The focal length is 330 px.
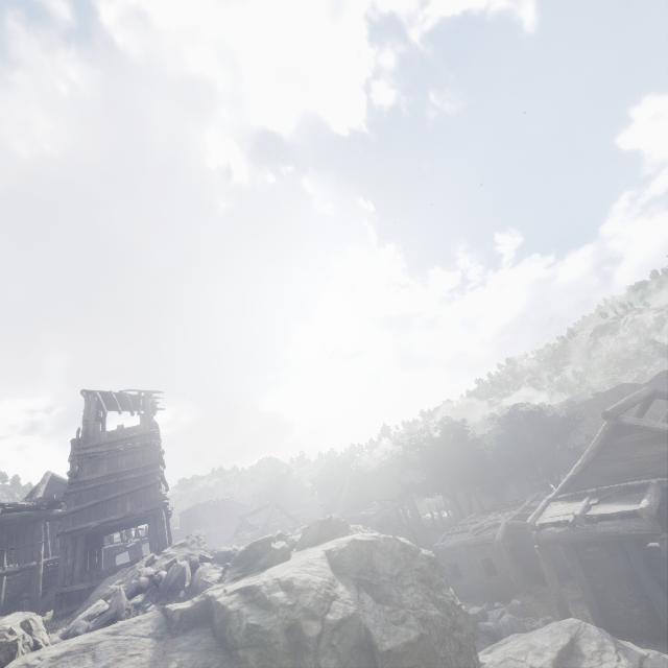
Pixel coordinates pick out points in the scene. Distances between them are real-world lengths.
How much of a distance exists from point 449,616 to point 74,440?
53.2 feet

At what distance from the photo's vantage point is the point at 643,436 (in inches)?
516

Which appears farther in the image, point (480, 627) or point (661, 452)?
point (480, 627)

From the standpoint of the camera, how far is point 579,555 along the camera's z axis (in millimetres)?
14680

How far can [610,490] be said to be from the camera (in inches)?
550

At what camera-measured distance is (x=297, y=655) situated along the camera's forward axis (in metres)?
5.39

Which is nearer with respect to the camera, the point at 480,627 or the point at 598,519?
the point at 598,519

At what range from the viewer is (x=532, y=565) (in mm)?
20641

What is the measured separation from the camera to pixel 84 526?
13.6 meters

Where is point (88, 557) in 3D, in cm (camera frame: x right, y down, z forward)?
(-1140, 1038, 1549)

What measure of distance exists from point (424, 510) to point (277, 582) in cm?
7809

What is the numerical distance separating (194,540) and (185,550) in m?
0.49

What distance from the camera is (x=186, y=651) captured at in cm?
592

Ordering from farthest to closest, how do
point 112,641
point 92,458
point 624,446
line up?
1. point 92,458
2. point 624,446
3. point 112,641

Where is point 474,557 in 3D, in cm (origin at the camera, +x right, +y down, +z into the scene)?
(880, 1403, 2094)

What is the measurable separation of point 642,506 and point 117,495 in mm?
20194

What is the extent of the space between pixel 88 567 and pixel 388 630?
641 inches

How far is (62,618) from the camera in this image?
11125mm

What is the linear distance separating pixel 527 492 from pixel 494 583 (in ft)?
91.8

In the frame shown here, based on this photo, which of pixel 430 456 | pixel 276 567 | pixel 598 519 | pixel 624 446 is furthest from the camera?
pixel 430 456

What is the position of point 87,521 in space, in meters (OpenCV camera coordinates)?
(-10.23, 7.76, 13.84)

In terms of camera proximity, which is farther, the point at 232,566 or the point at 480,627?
the point at 480,627

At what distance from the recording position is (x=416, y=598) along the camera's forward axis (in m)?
7.14
